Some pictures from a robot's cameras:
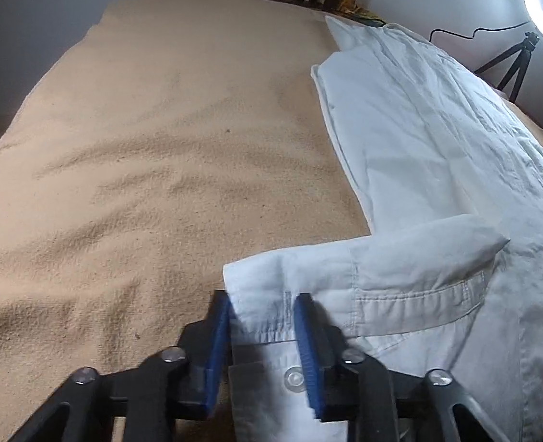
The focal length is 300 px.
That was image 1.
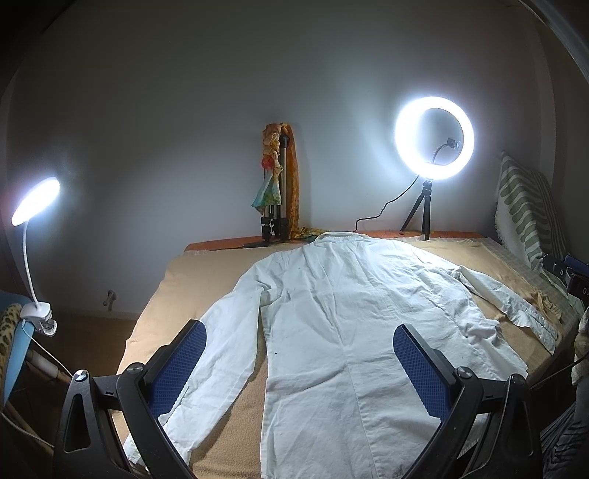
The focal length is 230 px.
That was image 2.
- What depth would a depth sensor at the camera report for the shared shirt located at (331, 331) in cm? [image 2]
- 34.1 centimetres
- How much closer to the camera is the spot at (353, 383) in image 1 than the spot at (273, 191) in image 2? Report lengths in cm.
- 50.7 centimetres
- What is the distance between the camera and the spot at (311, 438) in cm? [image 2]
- 19.5 centimetres
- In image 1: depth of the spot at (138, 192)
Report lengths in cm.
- 13.8 centimetres
